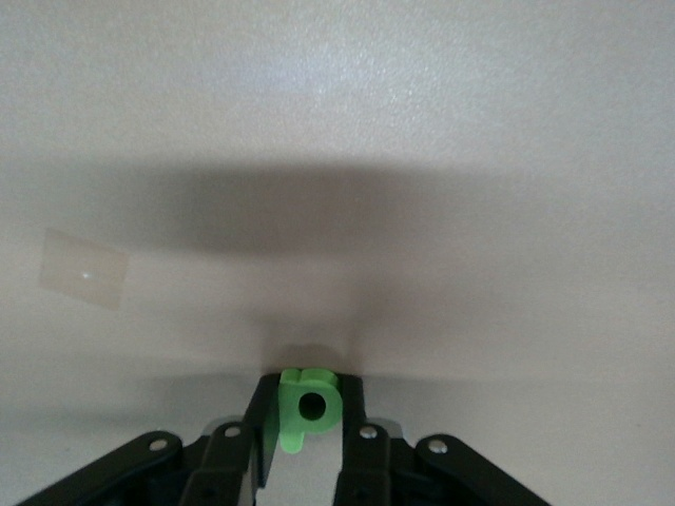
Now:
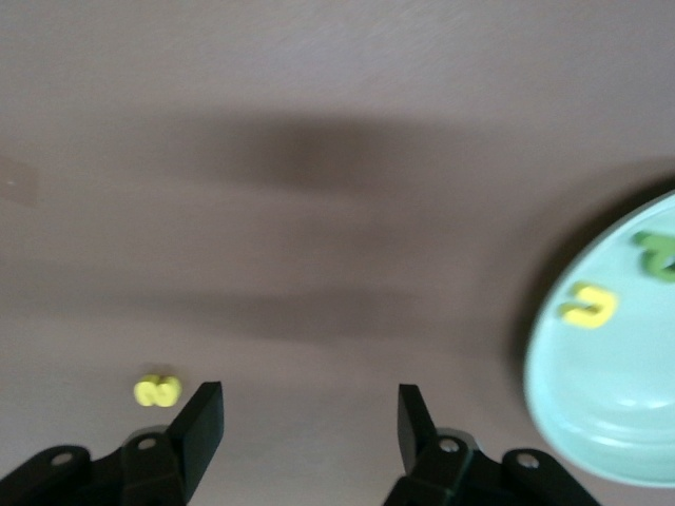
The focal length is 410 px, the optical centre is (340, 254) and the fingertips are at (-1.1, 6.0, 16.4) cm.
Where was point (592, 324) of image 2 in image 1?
out of view
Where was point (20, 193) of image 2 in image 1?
[99, 289]
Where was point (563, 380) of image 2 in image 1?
out of view
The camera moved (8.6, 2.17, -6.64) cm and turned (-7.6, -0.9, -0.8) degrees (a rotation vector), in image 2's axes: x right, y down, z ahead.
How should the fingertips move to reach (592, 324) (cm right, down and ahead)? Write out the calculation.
Match in image 1: out of view, so can't triangulate
Depth: about 22.4 cm
Right of the camera: about 13.9 cm
Down from the camera: about 3.9 cm
Offset = (right, down, depth) - fingertips = (13.9, 3.9, 22.4) - (-1.1, 6.0, 16.4) = (15.0, -2.1, 6.0) cm
Between the fingers? no
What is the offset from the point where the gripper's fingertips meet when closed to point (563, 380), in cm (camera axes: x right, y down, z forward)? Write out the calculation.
Match in image 1: out of view, so can't triangulate
Depth: about 24.3 cm
Right of the camera: about 13.4 cm
Down from the camera: about 7.5 cm
Offset = (right, down, depth) - fingertips = (13.4, 7.5, 24.3) - (-1.1, 6.0, 16.4) = (14.5, 1.5, 7.9) cm
Between the fingers? no
